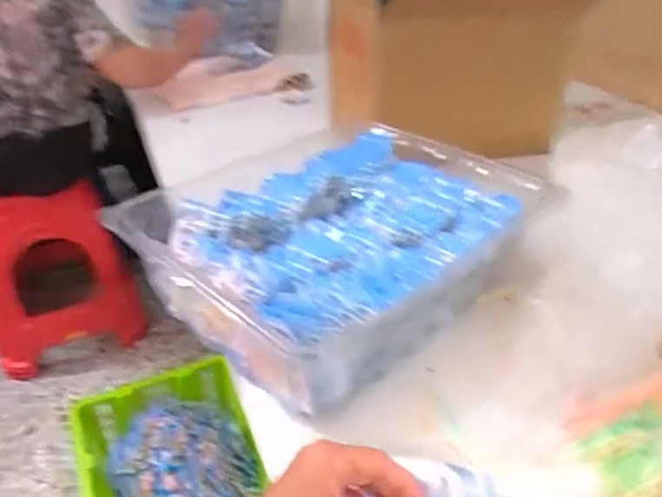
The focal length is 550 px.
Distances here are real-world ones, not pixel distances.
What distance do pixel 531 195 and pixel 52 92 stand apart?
0.843 metres

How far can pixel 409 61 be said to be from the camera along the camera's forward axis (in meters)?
1.028

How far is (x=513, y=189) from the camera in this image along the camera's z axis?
2.195ft

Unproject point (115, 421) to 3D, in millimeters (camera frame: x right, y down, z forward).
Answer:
(-458, 368, 1178)

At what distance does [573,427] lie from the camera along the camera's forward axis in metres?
0.536

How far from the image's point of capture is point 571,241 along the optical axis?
0.676 metres

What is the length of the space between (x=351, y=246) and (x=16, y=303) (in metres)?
1.003

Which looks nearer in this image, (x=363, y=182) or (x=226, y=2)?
(x=363, y=182)

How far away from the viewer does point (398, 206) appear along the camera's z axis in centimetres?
71.2

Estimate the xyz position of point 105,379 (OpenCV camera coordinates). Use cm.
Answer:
(-55.7, 32.3, 136.7)

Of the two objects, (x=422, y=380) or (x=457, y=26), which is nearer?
(x=422, y=380)

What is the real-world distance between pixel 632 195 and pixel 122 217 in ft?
2.013

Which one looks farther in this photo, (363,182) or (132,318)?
(132,318)

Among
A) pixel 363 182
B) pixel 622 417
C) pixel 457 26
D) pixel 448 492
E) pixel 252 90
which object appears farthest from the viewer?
pixel 252 90

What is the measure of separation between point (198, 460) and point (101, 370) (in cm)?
46.5

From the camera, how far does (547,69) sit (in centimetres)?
125.3

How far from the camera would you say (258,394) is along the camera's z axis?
3.700ft

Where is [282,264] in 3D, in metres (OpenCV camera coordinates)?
(-0.053, 0.017, 0.599)

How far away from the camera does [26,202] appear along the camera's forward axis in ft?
3.620

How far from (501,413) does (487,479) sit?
82mm

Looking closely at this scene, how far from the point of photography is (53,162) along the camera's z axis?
1145mm

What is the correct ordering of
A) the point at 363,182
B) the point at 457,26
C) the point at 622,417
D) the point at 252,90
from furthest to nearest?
the point at 252,90 → the point at 457,26 → the point at 363,182 → the point at 622,417

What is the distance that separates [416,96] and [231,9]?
41.3cm
